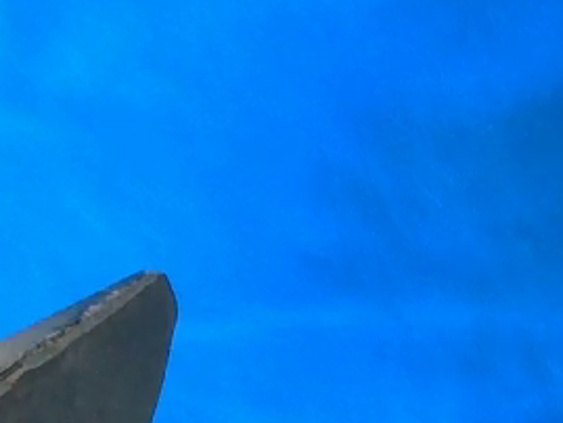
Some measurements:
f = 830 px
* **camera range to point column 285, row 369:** 0.272 m
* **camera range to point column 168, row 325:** 0.155 m
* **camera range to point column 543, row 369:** 0.228 m
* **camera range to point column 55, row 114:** 0.281 m
